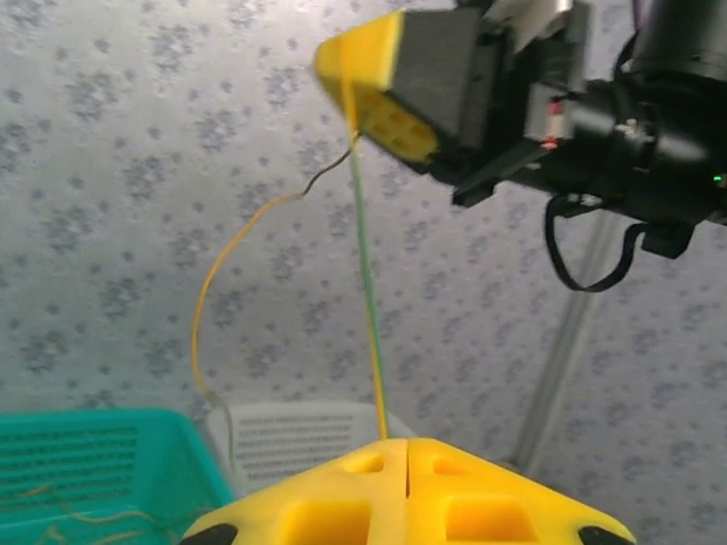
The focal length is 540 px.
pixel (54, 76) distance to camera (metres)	0.495
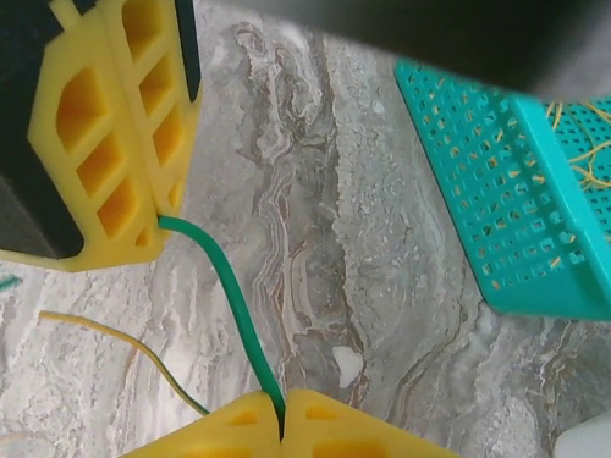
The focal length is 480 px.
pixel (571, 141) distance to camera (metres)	0.411
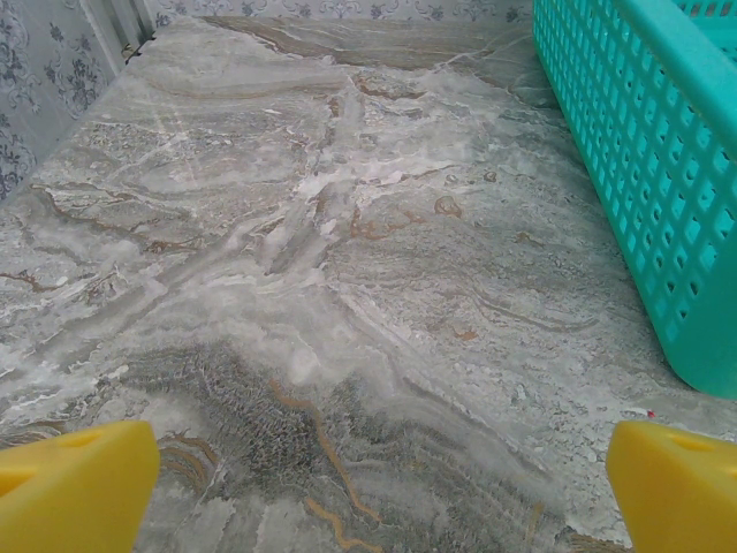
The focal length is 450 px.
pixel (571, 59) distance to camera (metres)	0.234
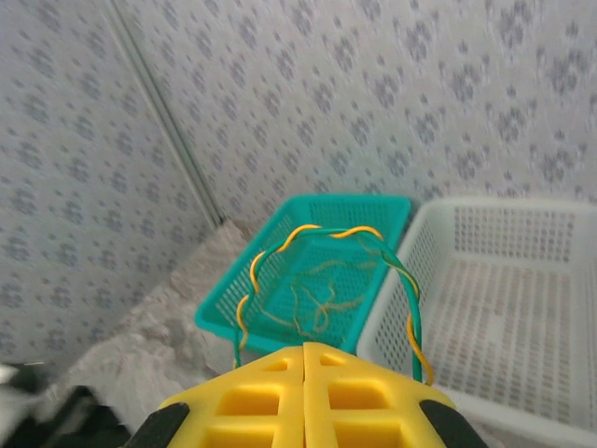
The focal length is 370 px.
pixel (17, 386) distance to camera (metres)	0.168
